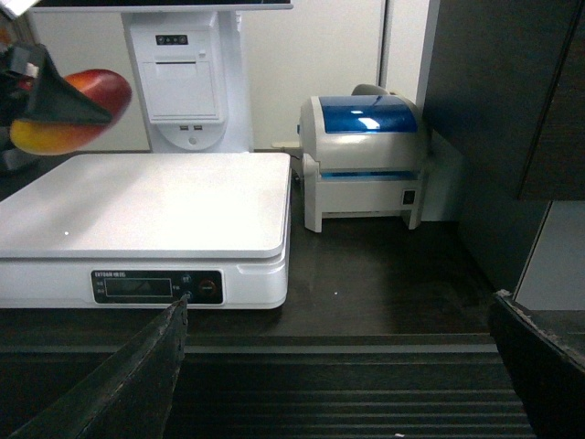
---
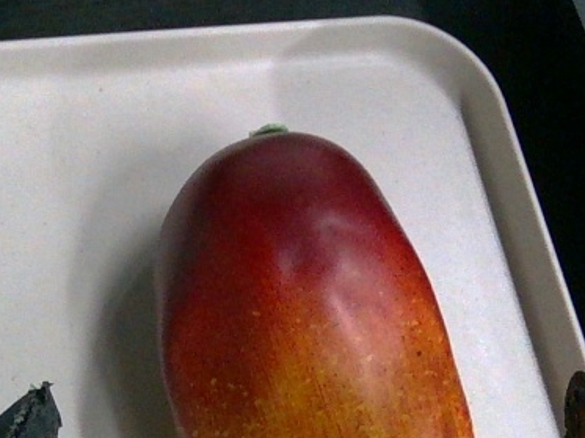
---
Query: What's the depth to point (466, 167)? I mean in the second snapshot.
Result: approx. 19.3 cm
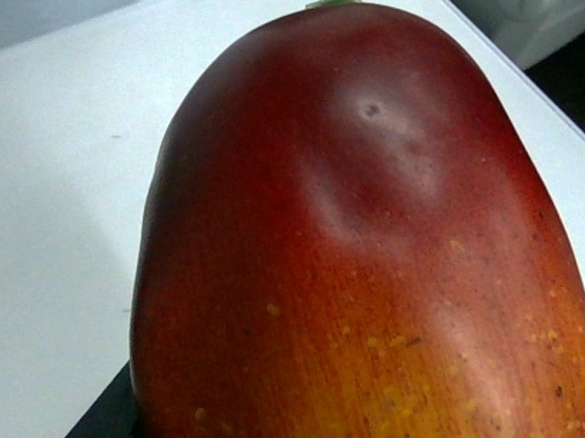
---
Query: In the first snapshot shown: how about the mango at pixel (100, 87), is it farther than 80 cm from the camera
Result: no
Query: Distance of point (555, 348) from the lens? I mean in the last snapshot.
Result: approx. 6.0 cm
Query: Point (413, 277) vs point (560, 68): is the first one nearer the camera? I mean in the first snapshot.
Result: no
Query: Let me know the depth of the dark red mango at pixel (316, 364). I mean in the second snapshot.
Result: approx. 10.7 cm
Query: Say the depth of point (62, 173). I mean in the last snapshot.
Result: approx. 25.0 cm
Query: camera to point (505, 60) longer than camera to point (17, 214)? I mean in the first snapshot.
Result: no
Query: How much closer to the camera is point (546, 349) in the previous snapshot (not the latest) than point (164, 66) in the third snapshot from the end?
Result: 39.0 cm
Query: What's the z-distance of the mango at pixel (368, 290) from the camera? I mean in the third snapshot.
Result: approx. 6.4 cm
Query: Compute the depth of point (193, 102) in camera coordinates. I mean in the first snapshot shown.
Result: approx. 59.2 cm
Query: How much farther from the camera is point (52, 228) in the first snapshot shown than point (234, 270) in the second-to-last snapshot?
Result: 27.7 cm
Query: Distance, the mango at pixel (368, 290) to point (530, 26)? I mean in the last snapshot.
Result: approx. 33.5 cm
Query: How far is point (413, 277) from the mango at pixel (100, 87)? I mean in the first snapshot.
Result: approx. 39.5 cm
